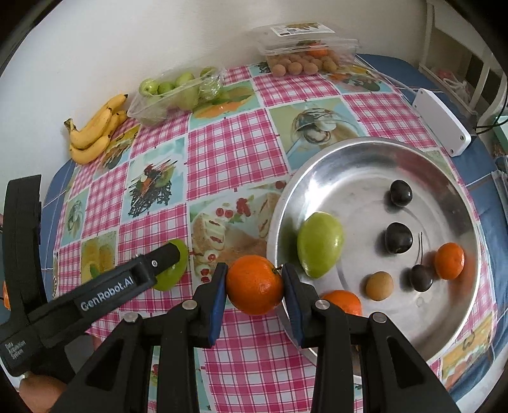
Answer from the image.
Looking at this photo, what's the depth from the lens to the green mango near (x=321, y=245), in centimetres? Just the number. 14.1
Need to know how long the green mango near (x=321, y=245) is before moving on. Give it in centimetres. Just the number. 5.4
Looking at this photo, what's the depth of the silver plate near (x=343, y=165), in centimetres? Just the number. 17.7
